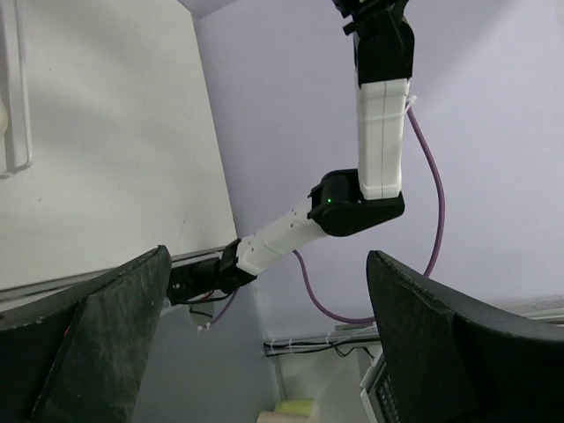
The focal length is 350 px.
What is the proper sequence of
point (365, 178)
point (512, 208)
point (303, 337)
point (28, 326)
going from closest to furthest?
point (28, 326) → point (365, 178) → point (512, 208) → point (303, 337)

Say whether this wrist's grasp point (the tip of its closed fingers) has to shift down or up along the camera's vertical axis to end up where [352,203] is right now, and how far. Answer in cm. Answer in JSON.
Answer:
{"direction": "up", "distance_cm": 3.3}

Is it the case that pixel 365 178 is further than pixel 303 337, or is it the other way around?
pixel 303 337

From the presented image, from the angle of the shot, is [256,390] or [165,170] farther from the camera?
[256,390]

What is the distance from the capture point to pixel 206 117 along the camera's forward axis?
96.3 centimetres

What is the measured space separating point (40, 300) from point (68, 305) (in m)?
0.01

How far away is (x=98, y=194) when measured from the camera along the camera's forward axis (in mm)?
563

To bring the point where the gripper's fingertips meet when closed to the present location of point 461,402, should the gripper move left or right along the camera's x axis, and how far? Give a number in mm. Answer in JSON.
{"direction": "right", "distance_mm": 44}

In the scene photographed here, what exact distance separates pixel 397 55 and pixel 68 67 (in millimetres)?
519

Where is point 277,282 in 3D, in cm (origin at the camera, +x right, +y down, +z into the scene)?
(-1.0, 19.7, 99.3)

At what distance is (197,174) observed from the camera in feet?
2.80

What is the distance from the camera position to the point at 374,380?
27.97 inches

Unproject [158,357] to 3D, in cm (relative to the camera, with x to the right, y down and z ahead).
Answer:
(-21.5, 25.2, 60.1)

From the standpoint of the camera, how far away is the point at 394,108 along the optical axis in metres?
0.40

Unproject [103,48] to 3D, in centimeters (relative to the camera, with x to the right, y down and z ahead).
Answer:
(-33.4, -31.1, 64.4)

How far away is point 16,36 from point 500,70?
0.93 m

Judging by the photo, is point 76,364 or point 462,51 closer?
point 76,364

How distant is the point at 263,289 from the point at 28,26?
0.78 m

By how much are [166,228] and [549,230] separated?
85.3 centimetres

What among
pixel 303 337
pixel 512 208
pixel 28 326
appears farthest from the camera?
pixel 303 337

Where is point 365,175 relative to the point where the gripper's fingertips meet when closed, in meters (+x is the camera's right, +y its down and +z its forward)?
(0.123, -0.070, 0.327)

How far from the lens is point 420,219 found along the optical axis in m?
0.87

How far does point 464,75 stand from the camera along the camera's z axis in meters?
0.83

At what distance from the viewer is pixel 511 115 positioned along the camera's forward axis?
0.80 metres

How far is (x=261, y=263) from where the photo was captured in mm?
644

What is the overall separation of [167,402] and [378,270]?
1.990ft

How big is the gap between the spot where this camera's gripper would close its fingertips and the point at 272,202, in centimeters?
84.2
